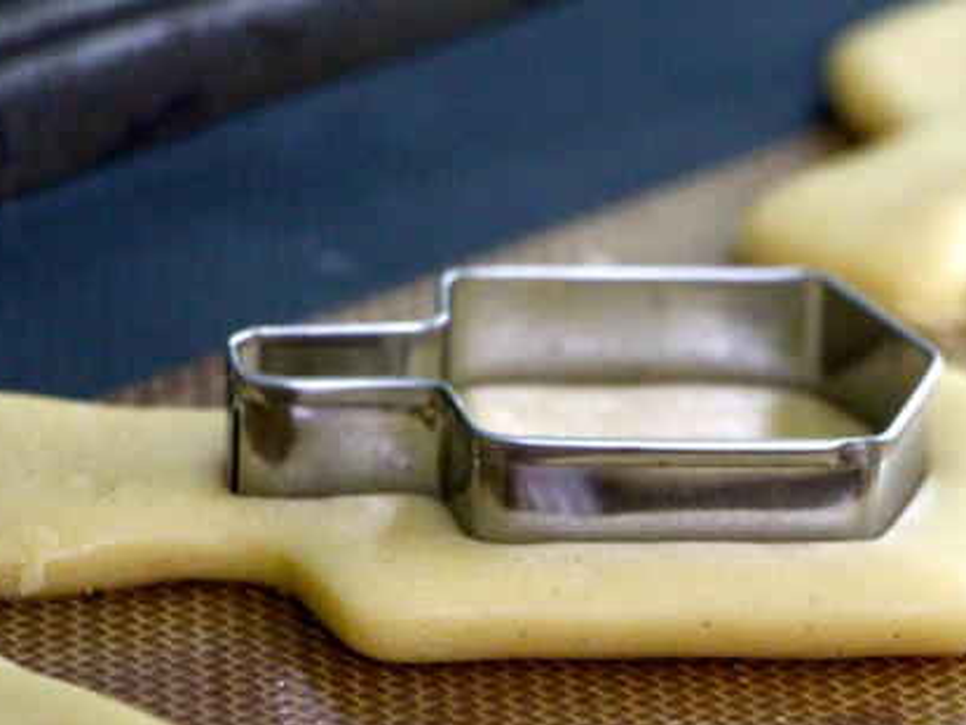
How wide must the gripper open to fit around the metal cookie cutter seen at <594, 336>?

Something like 3.1 cm.

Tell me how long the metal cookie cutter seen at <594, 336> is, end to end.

Approximately 7.8 cm.

